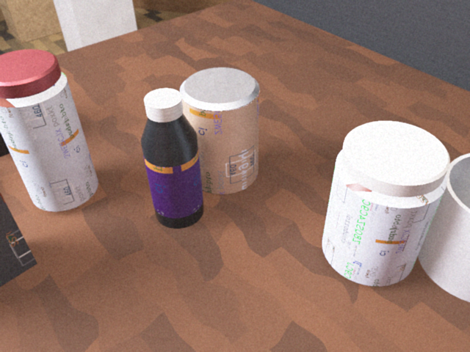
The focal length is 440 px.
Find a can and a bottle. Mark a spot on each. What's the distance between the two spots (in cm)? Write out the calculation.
Can: pixel (224, 127), depth ≈ 39.1 cm
Bottle: pixel (172, 160), depth ≈ 36.3 cm
Difference across the image ≈ 5.3 cm
Depth difference = 39.1 − 36.3 = 2.8 cm
Distance = √(difference across the image² + depth difference²) = √(5.3² + 2.8²) = 6.0 cm
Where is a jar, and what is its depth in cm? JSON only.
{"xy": [383, 201], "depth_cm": 30.1}
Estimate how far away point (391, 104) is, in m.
0.57
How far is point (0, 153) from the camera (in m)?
0.50
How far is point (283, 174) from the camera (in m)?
0.47
